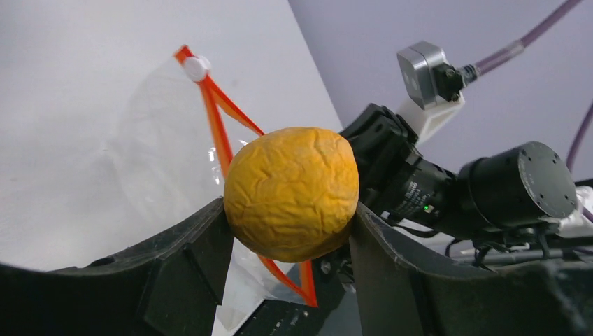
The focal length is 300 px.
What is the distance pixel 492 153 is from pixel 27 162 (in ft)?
2.816

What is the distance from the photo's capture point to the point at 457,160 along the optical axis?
2.551 feet

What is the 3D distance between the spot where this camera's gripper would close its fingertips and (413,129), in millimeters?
134

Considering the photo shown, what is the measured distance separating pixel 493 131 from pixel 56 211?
82.9 centimetres

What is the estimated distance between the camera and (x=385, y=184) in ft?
0.780

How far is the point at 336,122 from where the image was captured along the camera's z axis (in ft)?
2.770

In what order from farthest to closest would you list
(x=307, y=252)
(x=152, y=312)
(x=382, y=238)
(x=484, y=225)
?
1. (x=484, y=225)
2. (x=307, y=252)
3. (x=382, y=238)
4. (x=152, y=312)

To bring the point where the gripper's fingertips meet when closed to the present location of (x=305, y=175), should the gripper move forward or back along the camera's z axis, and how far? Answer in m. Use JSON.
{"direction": "back", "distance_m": 0.039}

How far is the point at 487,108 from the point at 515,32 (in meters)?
0.163

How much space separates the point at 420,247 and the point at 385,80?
769 millimetres

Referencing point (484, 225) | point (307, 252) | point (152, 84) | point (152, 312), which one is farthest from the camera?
point (152, 84)

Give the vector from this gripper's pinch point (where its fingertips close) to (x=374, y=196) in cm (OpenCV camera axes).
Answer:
(6.3, 0.3, 9.1)

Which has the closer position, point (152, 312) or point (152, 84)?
point (152, 312)

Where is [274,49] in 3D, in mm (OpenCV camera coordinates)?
(-61, -283, 700)

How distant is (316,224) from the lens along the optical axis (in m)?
0.111

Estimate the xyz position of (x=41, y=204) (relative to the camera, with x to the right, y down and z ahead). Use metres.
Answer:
(-0.265, 0.033, 0.306)

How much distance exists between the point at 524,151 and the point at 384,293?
0.194 metres

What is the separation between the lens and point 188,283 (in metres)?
0.087

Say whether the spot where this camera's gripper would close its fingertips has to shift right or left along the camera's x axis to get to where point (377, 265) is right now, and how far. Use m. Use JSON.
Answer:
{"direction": "right", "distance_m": 0.027}

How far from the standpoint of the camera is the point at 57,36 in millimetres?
358

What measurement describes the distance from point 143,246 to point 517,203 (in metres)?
0.230

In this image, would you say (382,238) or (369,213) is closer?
(382,238)

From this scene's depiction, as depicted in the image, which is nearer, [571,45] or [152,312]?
[152,312]

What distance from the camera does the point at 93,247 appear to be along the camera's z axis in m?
0.331

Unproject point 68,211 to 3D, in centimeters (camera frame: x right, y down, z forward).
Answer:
(-24.9, 4.2, 32.3)

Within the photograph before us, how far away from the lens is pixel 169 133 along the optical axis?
43.8 centimetres

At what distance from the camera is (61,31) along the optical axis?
362 millimetres
